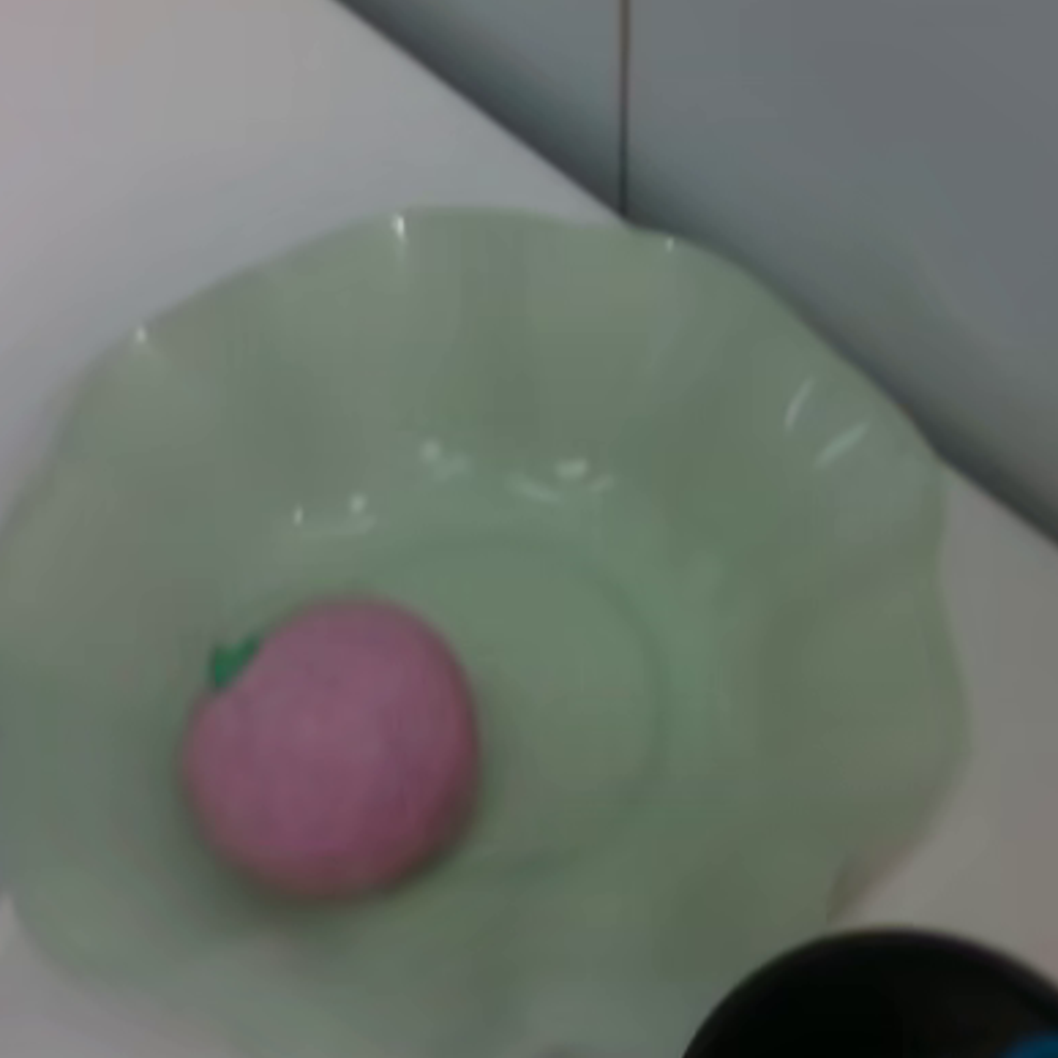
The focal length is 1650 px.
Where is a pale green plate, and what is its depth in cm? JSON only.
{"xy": [560, 437], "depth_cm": 42.2}
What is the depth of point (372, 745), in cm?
34.3
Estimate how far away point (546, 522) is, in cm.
42.5
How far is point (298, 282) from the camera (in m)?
0.397
